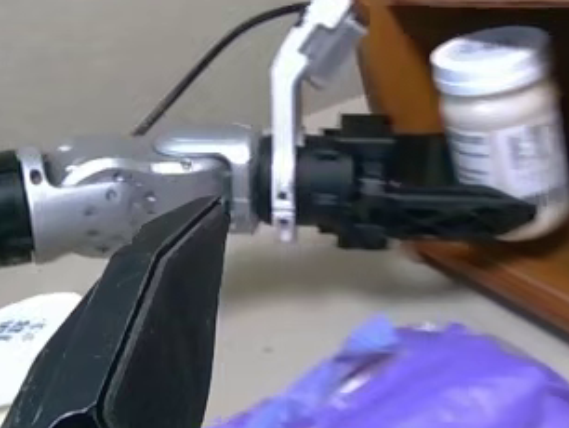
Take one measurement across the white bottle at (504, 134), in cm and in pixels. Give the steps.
True span: about 10.7 cm
Endpoints: (485, 31), (524, 238)
Apparent span = sqrt((524 - 485)^2 + (238 - 31)^2) = 211 px
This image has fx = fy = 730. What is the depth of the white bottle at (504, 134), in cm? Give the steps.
Depth = focal length * true span / apparent span = 730 * 10.7 / 211 = 37.0 cm
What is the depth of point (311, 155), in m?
0.364
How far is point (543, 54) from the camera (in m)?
0.352
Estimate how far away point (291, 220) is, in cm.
36.4
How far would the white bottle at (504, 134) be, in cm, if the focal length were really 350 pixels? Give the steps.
Depth = focal length * true span / apparent span = 350 * 10.7 / 211 = 17.7 cm
